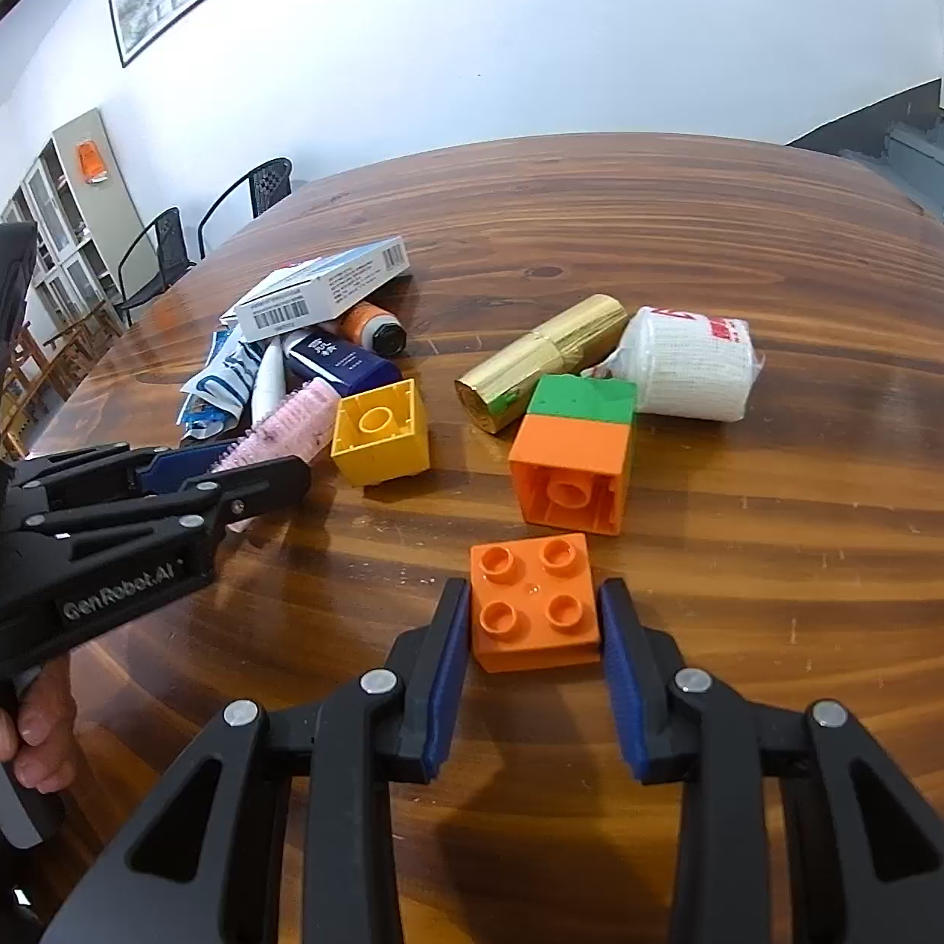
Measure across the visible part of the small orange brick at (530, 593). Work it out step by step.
Actual size ≈ 3.5 cm
Edges: (525, 539), (538, 669)
Apparent size = √((538 - 525)² + (669 - 539)²) = 131 px
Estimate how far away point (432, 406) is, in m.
0.20
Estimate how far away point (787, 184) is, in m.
0.37
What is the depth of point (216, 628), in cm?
13.7
